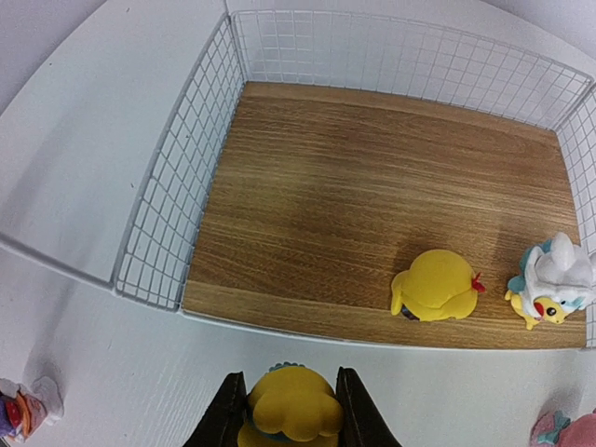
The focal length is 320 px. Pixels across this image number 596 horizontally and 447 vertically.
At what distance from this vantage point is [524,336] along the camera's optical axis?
0.537 ft

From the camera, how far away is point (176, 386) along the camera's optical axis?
0.594ft

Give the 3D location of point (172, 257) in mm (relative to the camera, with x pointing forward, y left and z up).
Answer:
(213, 83, -23)

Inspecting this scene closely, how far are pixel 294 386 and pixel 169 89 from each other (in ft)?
0.938

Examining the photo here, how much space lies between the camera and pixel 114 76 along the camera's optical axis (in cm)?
29.5

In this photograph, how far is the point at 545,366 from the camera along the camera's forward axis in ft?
0.535

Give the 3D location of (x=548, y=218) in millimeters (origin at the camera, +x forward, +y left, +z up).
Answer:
(190, -197, 4)

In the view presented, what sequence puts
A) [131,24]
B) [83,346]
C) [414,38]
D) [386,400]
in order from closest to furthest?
[386,400]
[83,346]
[414,38]
[131,24]

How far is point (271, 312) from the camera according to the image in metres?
0.184

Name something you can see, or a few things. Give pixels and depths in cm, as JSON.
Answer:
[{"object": "bottom board", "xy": [354, 196], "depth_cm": 20.7}, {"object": "yellow toy", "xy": [291, 402], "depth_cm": 7.5}]

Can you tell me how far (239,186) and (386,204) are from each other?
0.099 m

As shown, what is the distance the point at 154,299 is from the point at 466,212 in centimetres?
22.2

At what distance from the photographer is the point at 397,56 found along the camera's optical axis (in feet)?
0.876

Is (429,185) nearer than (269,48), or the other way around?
(429,185)

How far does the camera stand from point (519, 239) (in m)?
0.187

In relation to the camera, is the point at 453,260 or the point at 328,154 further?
the point at 328,154

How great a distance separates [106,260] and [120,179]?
70mm

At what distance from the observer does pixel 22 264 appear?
220 mm
